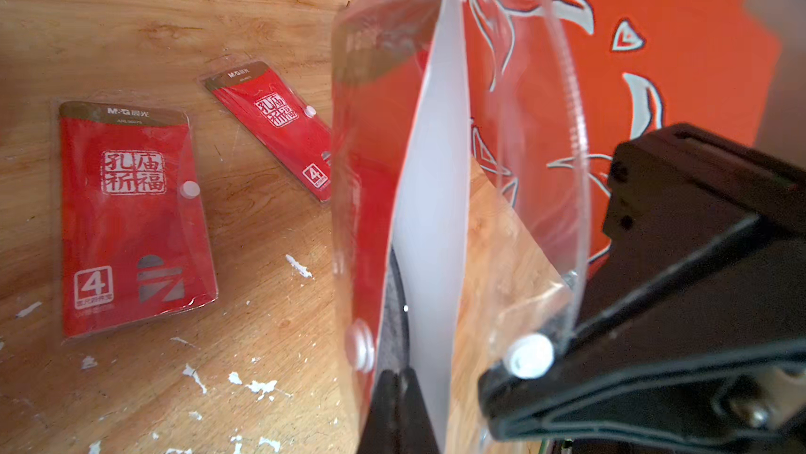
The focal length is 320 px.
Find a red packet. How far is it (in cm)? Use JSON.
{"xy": [136, 242], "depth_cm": 21.4}
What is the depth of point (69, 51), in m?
0.256
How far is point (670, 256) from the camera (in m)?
0.083
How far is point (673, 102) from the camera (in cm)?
43.9
